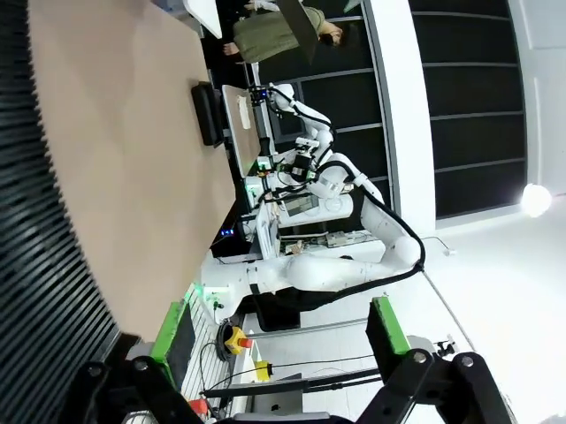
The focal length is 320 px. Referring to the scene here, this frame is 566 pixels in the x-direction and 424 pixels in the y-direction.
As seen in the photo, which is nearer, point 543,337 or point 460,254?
point 543,337

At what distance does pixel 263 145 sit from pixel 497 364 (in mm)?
3443

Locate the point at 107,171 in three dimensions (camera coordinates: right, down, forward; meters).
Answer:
(-0.229, -0.059, 0.375)

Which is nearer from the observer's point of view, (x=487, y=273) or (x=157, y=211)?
(x=157, y=211)

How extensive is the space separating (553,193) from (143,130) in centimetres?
626.4

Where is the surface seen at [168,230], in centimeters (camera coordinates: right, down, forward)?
(-20.0, 2.5, 53.9)

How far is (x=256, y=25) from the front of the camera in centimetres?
193.9

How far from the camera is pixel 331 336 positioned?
11.283 feet

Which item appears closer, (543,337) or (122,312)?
(122,312)

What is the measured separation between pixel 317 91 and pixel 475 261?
341.0 centimetres

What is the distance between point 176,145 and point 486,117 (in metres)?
5.50

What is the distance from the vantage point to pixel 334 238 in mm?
5185

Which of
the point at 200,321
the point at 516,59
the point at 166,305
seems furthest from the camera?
the point at 516,59

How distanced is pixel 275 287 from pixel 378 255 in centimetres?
396.8

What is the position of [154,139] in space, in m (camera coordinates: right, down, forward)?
(-0.230, -0.139, 0.533)

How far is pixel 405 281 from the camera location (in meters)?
4.04

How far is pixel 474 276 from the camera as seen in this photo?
3693 mm

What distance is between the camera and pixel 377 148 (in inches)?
190.68

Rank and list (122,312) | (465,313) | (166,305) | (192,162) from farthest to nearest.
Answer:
1. (465,313)
2. (192,162)
3. (166,305)
4. (122,312)

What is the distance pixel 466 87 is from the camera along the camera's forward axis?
4.27 meters

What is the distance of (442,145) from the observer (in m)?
4.64

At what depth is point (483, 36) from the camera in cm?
392.0

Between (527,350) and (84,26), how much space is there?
12.246ft
